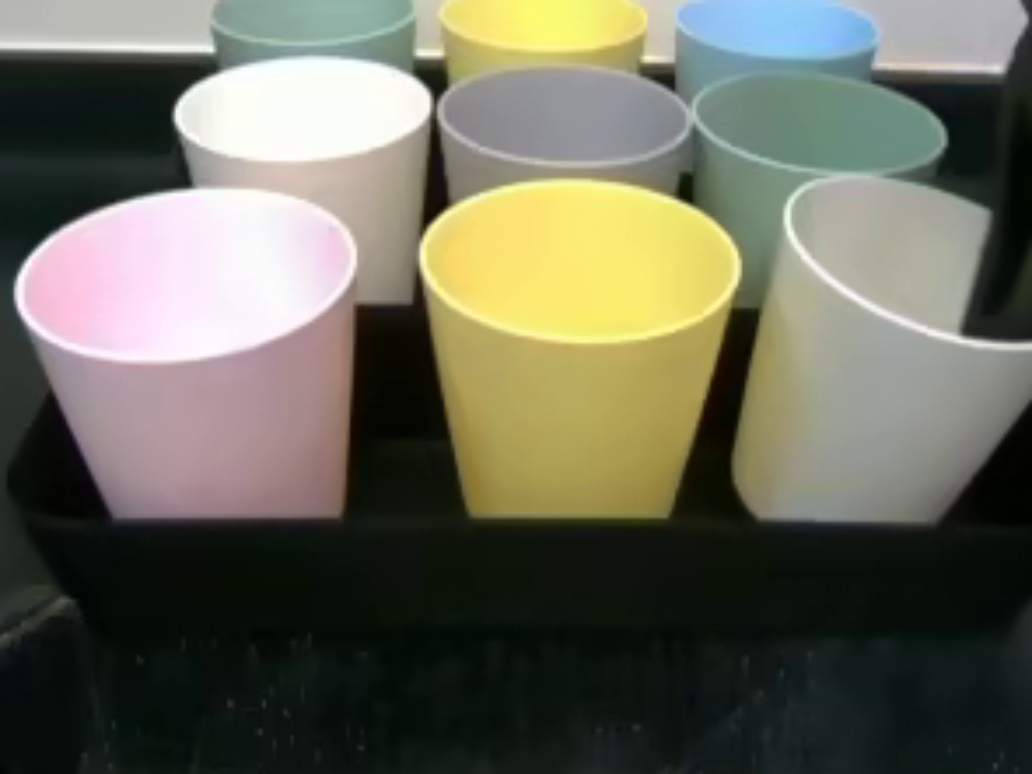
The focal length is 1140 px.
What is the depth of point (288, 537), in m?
0.265
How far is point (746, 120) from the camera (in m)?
0.383
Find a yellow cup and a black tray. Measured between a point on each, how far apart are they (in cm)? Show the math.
Yellow cup: at (575, 348), depth ≈ 24.6 cm
Black tray: at (519, 558), depth ≈ 27.3 cm
Gap in the image plane ≈ 5.2 cm
Depth gap = 27.3 − 24.6 = 2.7 cm
Total distance = √(gap in the image plane² + depth gap²) = √(5.2² + 2.7²) = 5.9 cm
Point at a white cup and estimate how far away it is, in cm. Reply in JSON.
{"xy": [893, 358], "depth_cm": 25.4}
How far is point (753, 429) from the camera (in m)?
0.296
